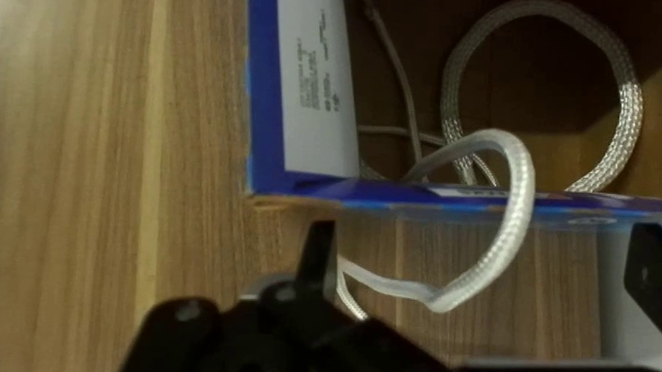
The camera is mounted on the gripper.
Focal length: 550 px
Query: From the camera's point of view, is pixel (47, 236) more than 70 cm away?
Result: No.
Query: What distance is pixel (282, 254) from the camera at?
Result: Roughly 36.5 cm.
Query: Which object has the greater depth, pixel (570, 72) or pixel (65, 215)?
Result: Pixel (570, 72).
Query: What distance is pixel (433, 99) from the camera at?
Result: Roughly 38.4 cm.
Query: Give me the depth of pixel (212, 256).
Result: Roughly 35.8 cm.
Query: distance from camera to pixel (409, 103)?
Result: Roughly 37.6 cm.
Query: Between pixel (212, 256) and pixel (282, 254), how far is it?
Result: Roughly 4.4 cm.
